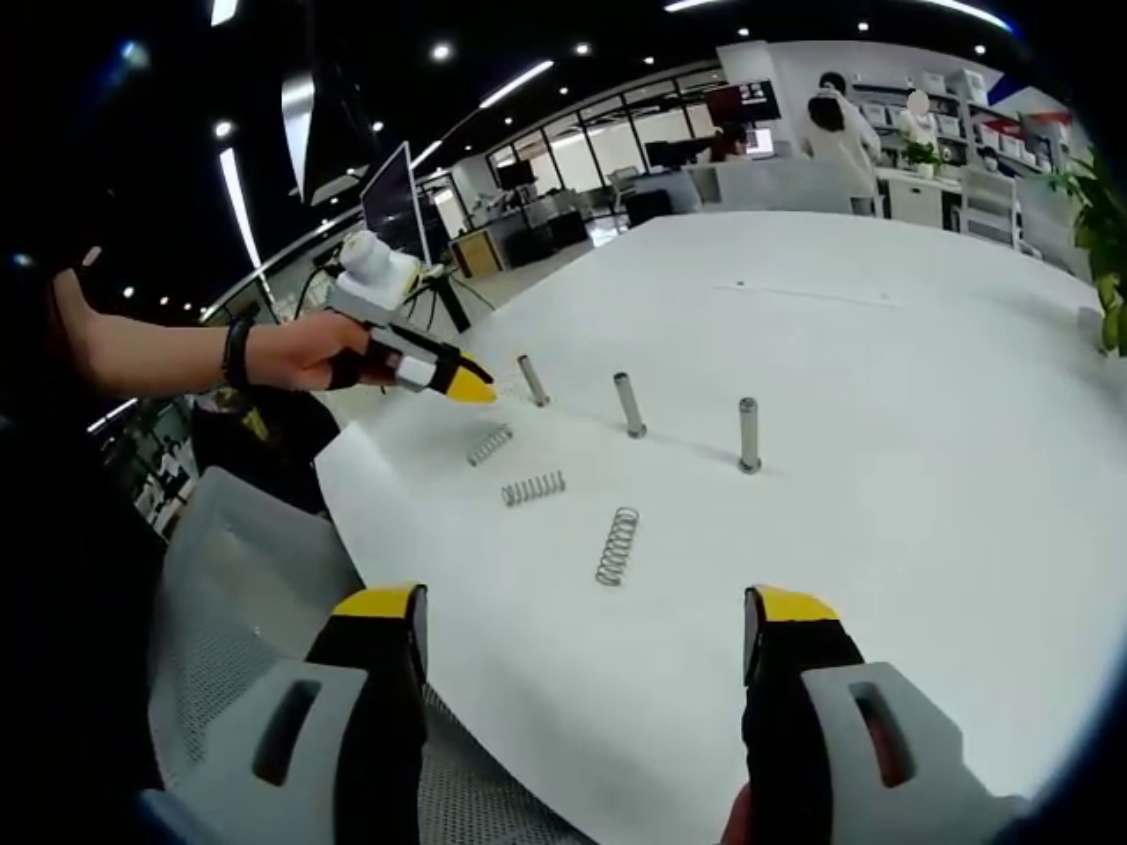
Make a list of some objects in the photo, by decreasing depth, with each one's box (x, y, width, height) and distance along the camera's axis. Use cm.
white chair: [608, 165, 33, 48]; 454.6 cm
black computer monitor: [497, 160, 38, 30]; 420.5 cm
black computer monitor: [645, 137, 68, 32]; 414.2 cm
black computer monitor: [361, 144, 70, 120]; 55.1 cm
metal spring: [467, 424, 47, 43]; 37.7 cm
metal cylindrical pin: [615, 373, 31, 65]; 30.8 cm
metal spring: [502, 470, 63, 37]; 30.5 cm
metal spring: [595, 507, 44, 79]; 23.8 cm
metal cylindrical pin: [740, 398, 21, 77]; 23.4 cm

